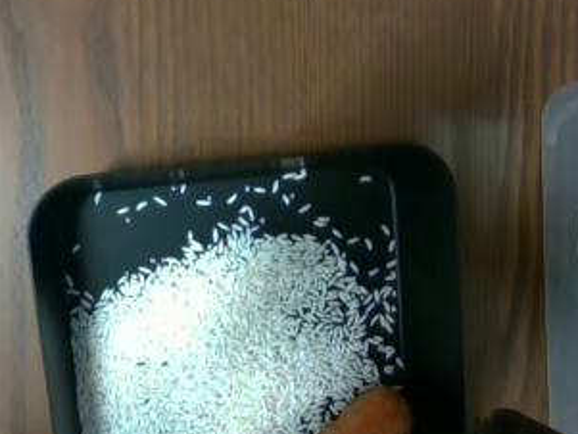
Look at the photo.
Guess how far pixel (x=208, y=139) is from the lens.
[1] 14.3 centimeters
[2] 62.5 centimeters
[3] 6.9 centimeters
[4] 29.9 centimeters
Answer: [4]
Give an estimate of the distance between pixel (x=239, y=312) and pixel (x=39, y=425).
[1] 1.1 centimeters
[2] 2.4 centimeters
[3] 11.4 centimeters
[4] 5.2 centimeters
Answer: [3]
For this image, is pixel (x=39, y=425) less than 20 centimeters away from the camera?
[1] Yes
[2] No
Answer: [2]
